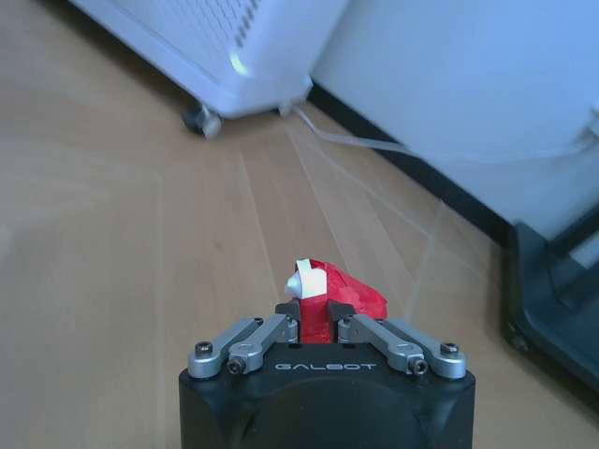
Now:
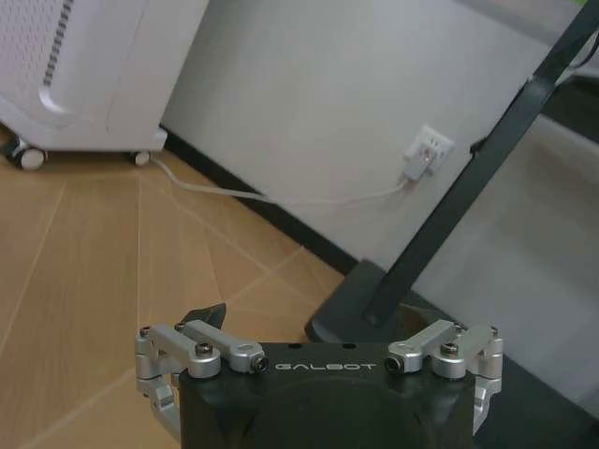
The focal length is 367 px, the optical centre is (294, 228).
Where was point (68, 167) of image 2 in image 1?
[233, 128]
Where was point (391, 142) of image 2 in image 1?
[579, 92]
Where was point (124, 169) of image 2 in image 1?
[274, 124]
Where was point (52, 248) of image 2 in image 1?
[269, 234]
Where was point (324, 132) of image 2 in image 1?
[491, 77]
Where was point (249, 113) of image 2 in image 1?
[397, 52]
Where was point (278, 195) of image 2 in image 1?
[424, 150]
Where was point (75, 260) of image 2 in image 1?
[291, 247]
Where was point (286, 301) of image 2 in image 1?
[458, 273]
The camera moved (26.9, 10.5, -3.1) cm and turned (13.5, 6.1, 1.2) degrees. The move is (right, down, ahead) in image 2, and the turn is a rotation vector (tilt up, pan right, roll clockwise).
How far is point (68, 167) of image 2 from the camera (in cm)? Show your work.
Match in image 1: (233, 128)
Lens distortion: small
Corrected for the turn = (233, 128) rotated by (-13.5, -6.1, -1.2) degrees = (194, 217)
Shift in x = 194 - 68 = 126 px
Pixels from centre = 194 - 294 = -100 px
Depth = (focal length * move right - pixels from centre * move ahead) / shift = (367 * 26.9 - (-100) * (-3.1)) / 126 = (9872.3 - 310) / 126 = 9562.3 / 126 = 75.9 cm
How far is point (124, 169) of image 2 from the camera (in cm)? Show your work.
Match in image 1: (274, 124)
Lens distortion: small
Corrected for the turn = (274, 124) rotated by (-13.5, -6.1, -1.2) degrees = (235, 213)
Shift in x = 235 - 124 = 111 px
Pixels from centre = 235 - 294 = -59 px
Depth = (focal length * move right - pixels from centre * move ahead) / shift = (367 * 26.9 - (-59) * (-3.1)) / 111 = (9872.3 - 182.9) / 111 = 9689.4 / 111 = 87.3 cm
